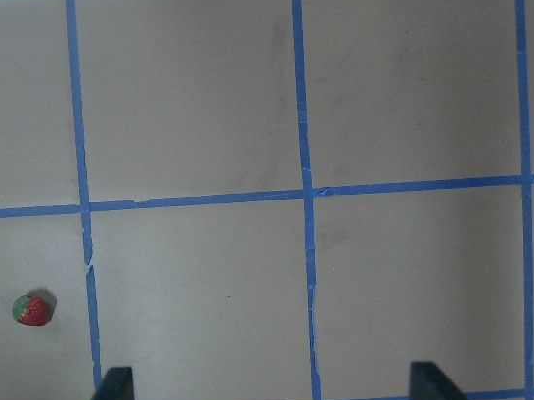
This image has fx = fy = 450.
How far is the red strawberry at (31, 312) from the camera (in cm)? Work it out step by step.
Physical span ≈ 3.0 cm
Edge pixels: (31, 295), (31, 325)
Span in the image = 325 - 295 = 30 px
Depth = focal length × physical span / span in the image = 450 × 3.0 / 30 = 45.0 cm
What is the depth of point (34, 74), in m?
0.486
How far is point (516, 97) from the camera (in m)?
0.480
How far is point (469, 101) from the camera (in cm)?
48.1
